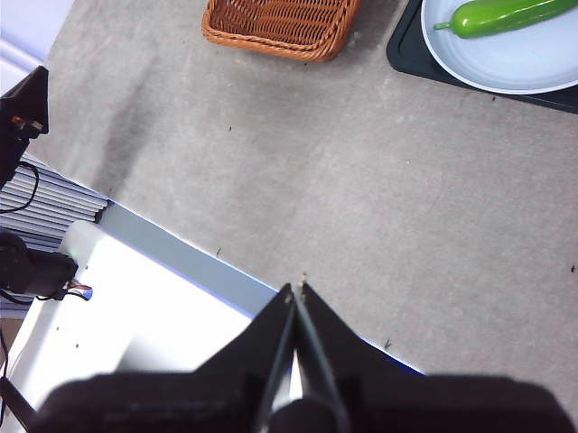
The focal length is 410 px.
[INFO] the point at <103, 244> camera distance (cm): 58.0
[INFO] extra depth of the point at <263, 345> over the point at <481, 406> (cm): 3.6
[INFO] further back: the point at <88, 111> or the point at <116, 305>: point at <88, 111>
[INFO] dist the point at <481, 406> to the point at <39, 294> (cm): 61.7
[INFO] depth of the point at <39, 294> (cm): 54.3
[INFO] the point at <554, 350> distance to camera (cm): 31.5
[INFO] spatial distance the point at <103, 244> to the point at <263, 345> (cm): 55.9
